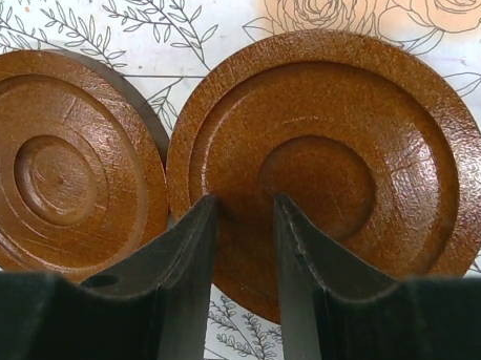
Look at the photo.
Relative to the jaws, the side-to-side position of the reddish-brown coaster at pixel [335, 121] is 1.2 inches to the right.
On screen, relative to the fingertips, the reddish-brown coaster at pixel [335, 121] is higher.
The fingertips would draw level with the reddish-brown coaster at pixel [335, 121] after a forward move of 0.5 inches.
